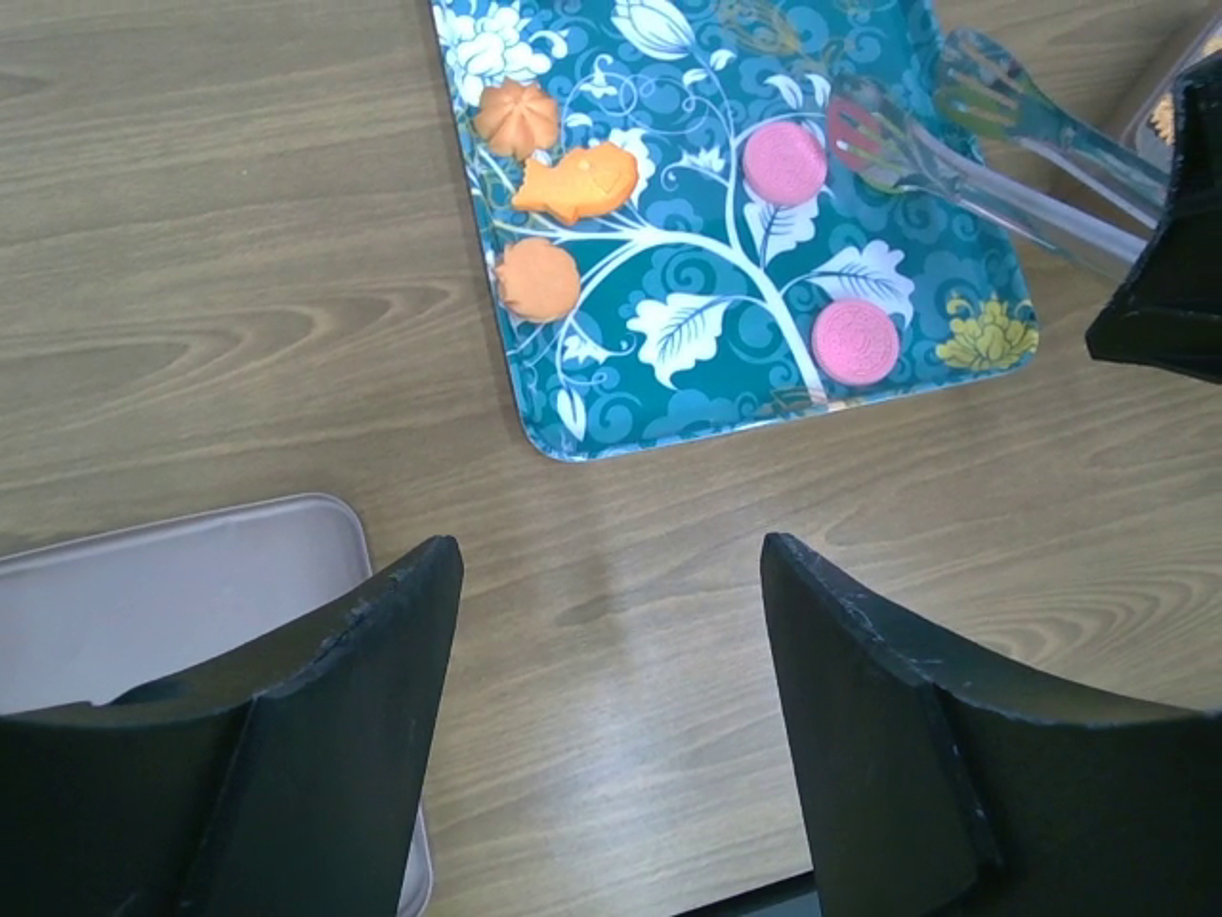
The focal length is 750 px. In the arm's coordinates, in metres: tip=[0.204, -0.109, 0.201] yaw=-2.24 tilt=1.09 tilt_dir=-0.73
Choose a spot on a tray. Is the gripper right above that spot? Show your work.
Tray: pixel (159, 612)
Where the gripper would land: (564, 590)
Error right in the image ≈ -0.170 m
Error up in the image ≈ -0.009 m
Image right, in the arm's axes = (cos(yaw), sin(yaw)) = (cos(-2.24), sin(-2.24)) = (-0.620, -0.784)
Image up, in the arm's axes = (-sin(yaw), cos(yaw)) = (0.784, -0.620)
Move = error right * image right + error up * image up = -0.170 * (-0.620, -0.784) + (-0.009) * (0.784, -0.620) = (0.098, 0.139) m
Goal = tip + move = (0.204, -0.109) + (0.098, 0.139) = (0.302, 0.030) m
Length of the move = sqrt(0.098^2 + 0.139^2) = 0.170 m
Lined up (within 0.02 m)? 0.170 >= 0.02, so no
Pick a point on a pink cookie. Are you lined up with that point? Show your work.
Pink cookie: pixel (854, 342)
Where the gripper would land: (564, 590)
Error right in the image ≈ 0.141 m
Error up in the image ≈ 0.119 m
Image right, in the arm's axes = (cos(yaw), sin(yaw)) = (cos(-2.24), sin(-2.24)) = (-0.620, -0.784)
Image up, in the arm's axes = (-sin(yaw), cos(yaw)) = (0.784, -0.620)
Move = error right * image right + error up * image up = 0.141 * (-0.620, -0.784) + 0.119 * (0.784, -0.620) = (0.006, -0.184) m
Goal = tip + move = (0.204, -0.109) + (0.006, -0.184) = (0.210, -0.293) m
Length of the move = sqrt(0.006^2 + (-0.184)^2) = 0.184 m
Lined up (within 0.02 m)? 0.184 >= 0.02, so no
